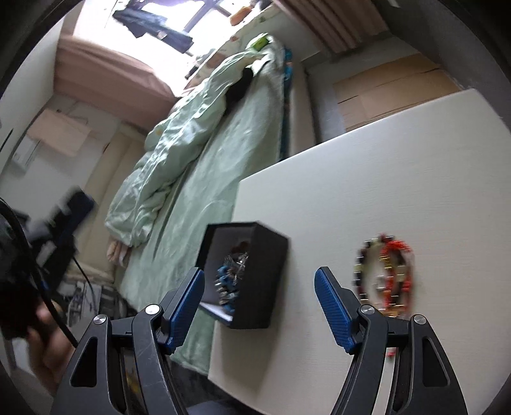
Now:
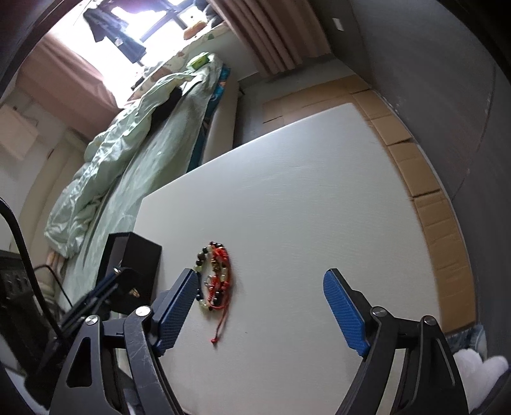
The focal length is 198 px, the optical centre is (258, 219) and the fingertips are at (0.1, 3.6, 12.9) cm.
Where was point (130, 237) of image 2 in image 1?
[256, 228]
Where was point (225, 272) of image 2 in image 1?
[403, 270]
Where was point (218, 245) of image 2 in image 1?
[389, 238]
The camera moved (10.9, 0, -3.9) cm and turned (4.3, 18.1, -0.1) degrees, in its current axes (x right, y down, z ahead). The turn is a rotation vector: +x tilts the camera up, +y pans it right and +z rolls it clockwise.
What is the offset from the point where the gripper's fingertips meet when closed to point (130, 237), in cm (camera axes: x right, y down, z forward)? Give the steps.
Same point in image 1: (256, 228)
Lens distortion: too large to triangulate
Depth: about 22.4 cm
Right of the camera: about -17.2 cm
Down from the camera: about 2.4 cm
From the fingertips = (right, down, depth) - fingertips = (-17.2, 2.4, 22.4) - (0.1, 3.6, 12.9) = (-17.3, -1.2, 9.5) cm
Between the fingers? no
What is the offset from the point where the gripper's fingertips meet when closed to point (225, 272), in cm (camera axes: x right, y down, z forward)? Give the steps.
Same point in image 1: (403, 270)
Lens distortion: too large to triangulate
Depth: about 19.2 cm
Right of the camera: about -3.3 cm
Down from the camera: about 5.3 cm
From the fingertips = (right, down, depth) - fingertips = (-3.3, 5.3, 19.2) - (0.1, 3.6, 12.9) = (-3.4, 1.7, 6.3) cm
Between the fingers? no
